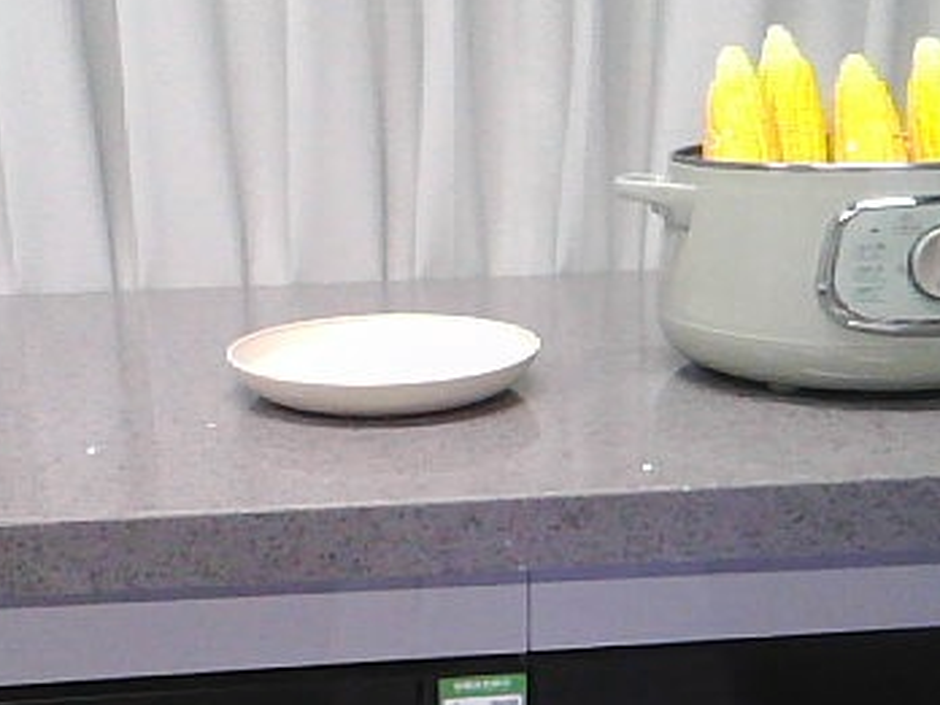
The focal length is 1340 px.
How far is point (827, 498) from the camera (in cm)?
65.8
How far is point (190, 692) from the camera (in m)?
0.68
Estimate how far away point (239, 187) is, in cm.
123.3
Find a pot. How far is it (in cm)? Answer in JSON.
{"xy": [879, 276], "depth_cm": 73.3}
